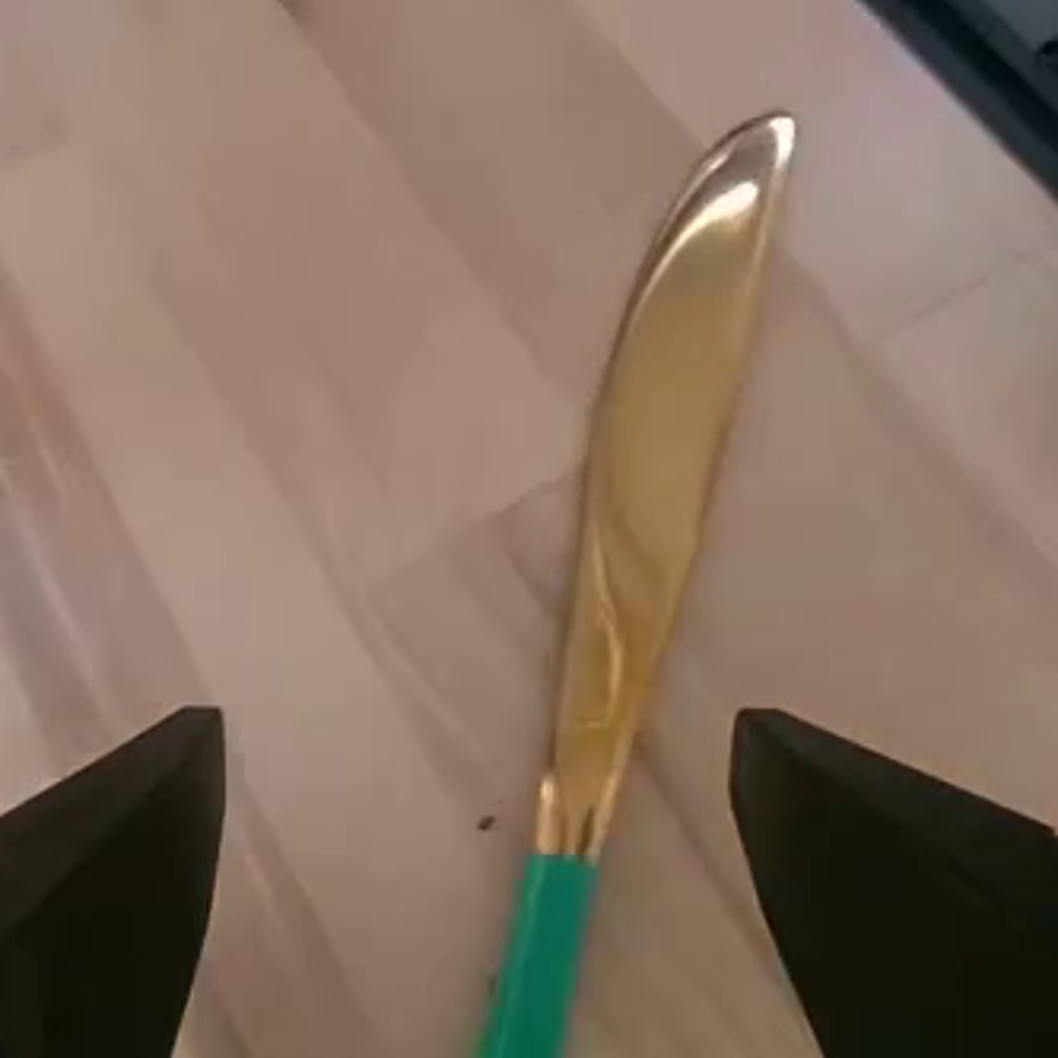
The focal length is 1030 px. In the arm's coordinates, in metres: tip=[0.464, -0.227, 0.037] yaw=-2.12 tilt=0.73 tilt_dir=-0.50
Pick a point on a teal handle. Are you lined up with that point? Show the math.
Teal handle: at (516, 983)
Spot straight below the gripper: (492, 804)
Gap right in the image ≈ 0.002 m
Gap up in the image ≈ -0.023 m
Image right, in the arm's axes = (cos(yaw), sin(yaw)) = (cos(-2.12), sin(-2.12)) = (-0.522, -0.853)
Image up, in the arm's axes = (-sin(yaw), cos(yaw)) = (0.853, -0.522)
Move = gap right * image right + gap up * image up = 0.002 * (-0.522, -0.853) + (-0.023) * (0.853, -0.522) = (-0.021, 0.010) m
Target = tip + move = (0.464, -0.227) + (-0.021, 0.010) = (0.443, -0.217) m
Length of the move = sqrt((-0.021)^2 + 0.010^2) = 0.023 m
Lined up (within 0.02 m)? 0.023 >= 0.02, so no
